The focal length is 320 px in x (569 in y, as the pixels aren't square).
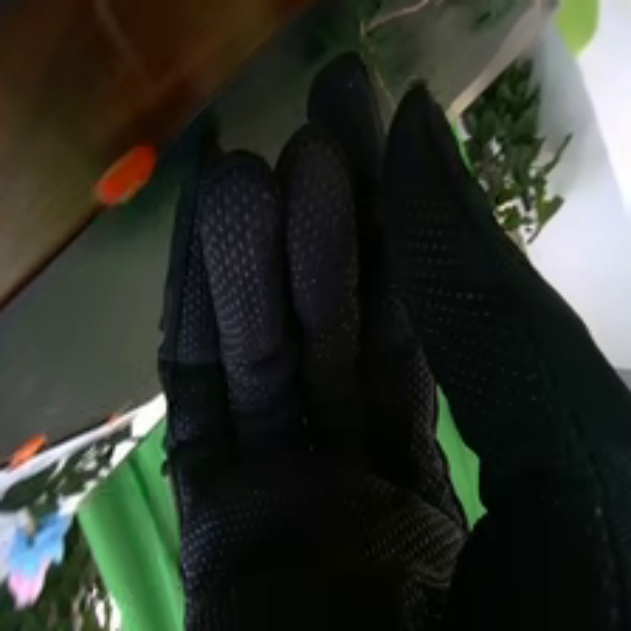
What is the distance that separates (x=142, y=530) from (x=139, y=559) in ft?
0.226

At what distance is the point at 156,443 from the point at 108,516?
0.858ft

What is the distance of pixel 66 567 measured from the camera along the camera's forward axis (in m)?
2.445

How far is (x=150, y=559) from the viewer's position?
1392mm

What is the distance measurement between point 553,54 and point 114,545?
3582 mm

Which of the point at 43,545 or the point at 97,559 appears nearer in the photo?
the point at 43,545

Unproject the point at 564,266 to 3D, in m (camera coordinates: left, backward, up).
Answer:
(-2.270, -2.908, 0.246)

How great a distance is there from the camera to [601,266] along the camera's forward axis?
9.203ft

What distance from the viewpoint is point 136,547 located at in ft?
4.530

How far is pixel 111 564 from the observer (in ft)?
4.411

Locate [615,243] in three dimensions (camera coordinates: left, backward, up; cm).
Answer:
(-256.8, -273.1, 34.0)

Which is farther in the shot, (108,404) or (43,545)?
(43,545)

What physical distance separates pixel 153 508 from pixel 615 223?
142.95 inches

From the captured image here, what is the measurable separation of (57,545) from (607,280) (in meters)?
3.792

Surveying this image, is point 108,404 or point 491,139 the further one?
point 491,139

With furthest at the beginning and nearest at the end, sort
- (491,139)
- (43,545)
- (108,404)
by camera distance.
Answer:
(491,139), (43,545), (108,404)

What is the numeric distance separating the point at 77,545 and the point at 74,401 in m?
3.106

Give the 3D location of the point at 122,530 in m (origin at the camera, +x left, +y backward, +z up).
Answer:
(0.849, -1.366, -0.530)

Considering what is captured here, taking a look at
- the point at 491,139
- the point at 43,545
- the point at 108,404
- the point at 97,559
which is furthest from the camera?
the point at 491,139

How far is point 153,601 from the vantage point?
1.394 m

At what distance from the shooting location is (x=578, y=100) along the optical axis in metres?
2.622

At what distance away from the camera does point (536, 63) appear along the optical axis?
8.776 feet

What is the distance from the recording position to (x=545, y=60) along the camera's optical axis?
265.2cm
